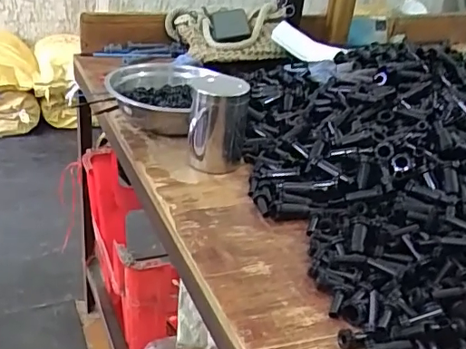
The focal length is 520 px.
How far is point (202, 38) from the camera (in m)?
1.08
